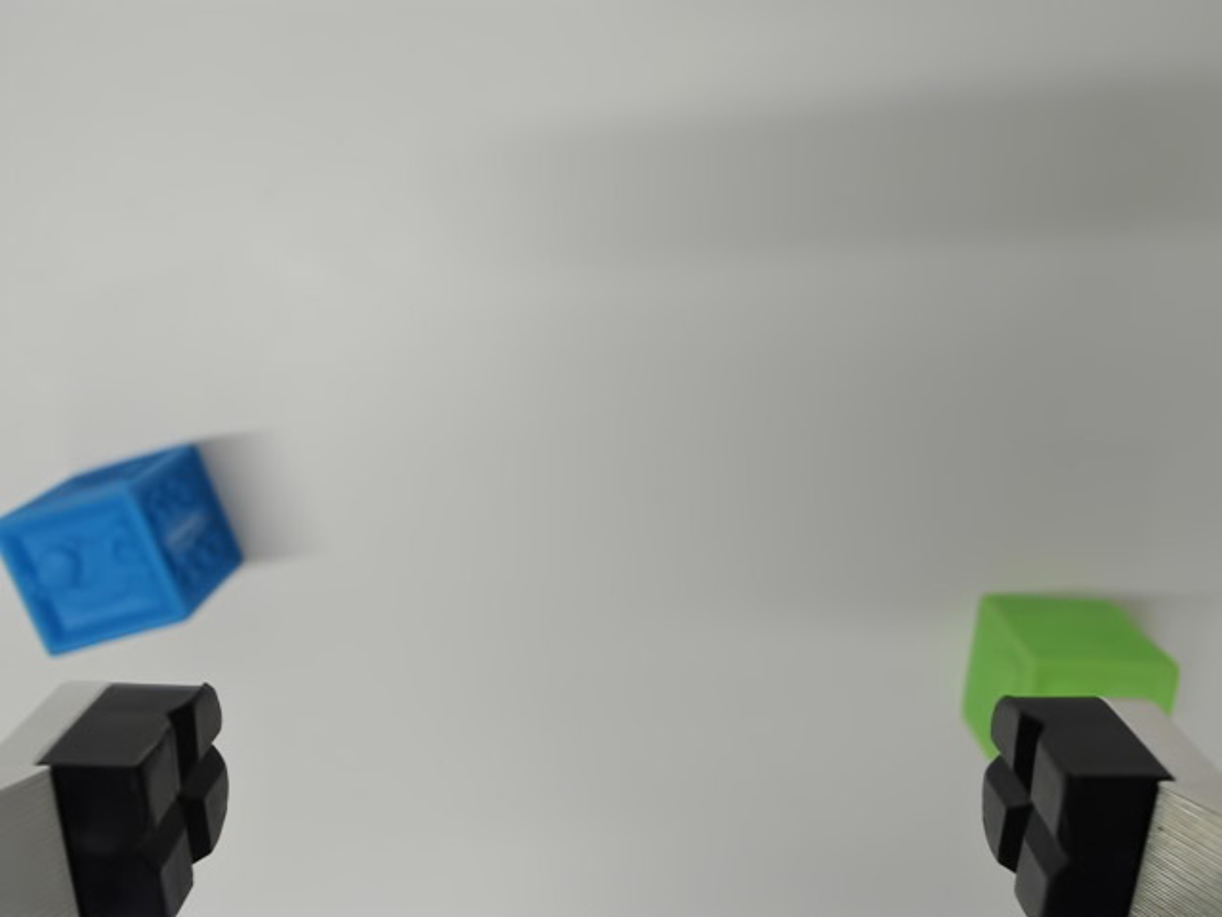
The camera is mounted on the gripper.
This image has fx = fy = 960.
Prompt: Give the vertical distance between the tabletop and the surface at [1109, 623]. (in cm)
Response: 2.1 cm

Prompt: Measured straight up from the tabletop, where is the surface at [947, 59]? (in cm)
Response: 0.0 cm

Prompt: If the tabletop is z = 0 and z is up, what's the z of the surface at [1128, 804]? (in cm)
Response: 28.3 cm

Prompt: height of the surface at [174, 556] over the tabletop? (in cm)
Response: 4.0 cm

